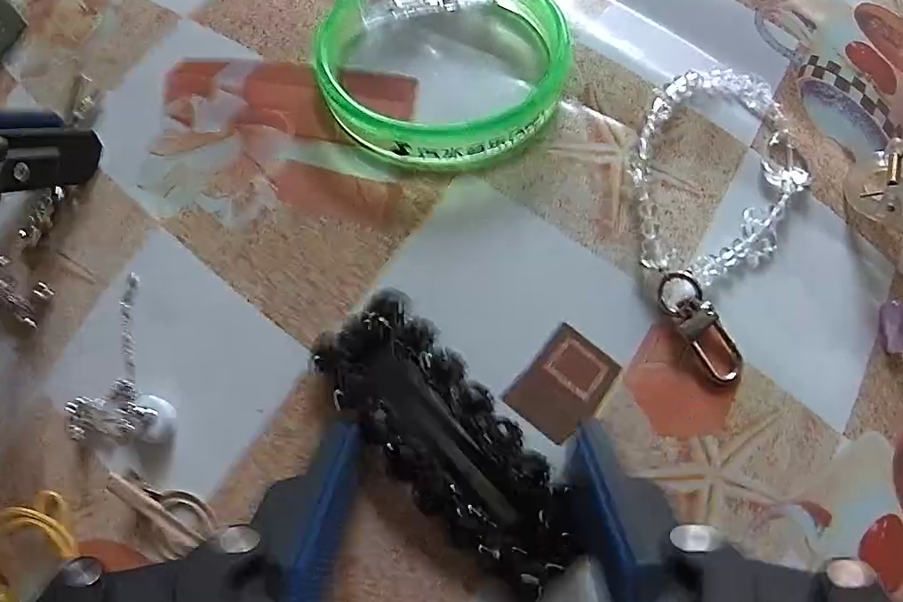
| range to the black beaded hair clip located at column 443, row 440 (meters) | 0.12 |
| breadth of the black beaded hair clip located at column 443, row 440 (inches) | 1 |
